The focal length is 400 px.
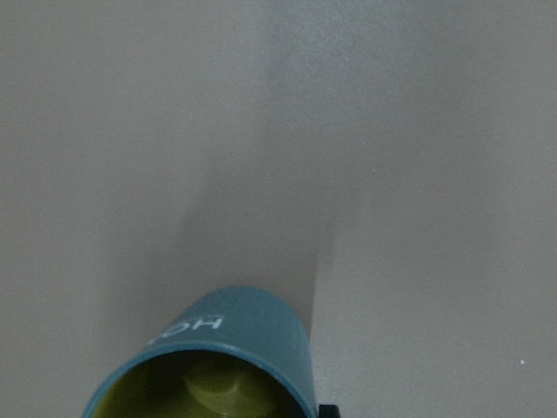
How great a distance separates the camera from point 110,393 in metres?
0.15

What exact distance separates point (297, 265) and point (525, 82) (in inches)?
6.27

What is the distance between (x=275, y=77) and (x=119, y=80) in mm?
89

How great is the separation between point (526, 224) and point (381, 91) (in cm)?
10.7

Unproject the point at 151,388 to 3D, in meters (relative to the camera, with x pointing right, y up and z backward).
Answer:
(-0.060, -0.085, -0.190)

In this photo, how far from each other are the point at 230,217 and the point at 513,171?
158mm

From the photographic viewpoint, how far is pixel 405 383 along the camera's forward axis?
228 millimetres

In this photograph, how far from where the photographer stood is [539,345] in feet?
0.73

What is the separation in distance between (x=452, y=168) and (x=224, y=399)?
176 millimetres

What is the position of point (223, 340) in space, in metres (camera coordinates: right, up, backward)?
(-0.020, -0.047, -0.142)

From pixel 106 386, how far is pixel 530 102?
0.24 m

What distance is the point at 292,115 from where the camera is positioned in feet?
0.74

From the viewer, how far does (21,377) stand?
0.24 metres

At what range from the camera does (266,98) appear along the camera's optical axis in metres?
0.23

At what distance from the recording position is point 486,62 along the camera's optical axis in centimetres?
21.8

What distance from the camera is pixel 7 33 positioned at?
0.23 metres

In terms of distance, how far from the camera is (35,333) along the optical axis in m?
0.24

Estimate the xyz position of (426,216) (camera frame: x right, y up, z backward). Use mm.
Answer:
(82, -5, -223)
